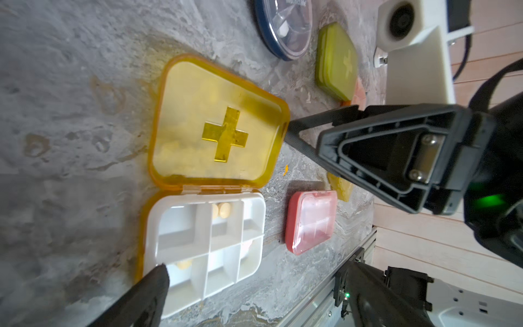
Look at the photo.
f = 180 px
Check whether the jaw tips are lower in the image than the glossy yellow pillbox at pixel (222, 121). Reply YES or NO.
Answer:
YES.
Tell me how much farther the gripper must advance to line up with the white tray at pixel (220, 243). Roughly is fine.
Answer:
Around 0.03 m.
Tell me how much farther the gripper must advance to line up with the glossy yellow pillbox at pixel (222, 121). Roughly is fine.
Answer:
Around 0.07 m.
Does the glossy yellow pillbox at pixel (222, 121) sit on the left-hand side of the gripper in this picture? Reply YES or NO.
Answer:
YES.
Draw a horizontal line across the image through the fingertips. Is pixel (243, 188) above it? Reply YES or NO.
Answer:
YES.
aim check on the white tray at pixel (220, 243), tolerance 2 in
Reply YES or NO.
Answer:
YES.
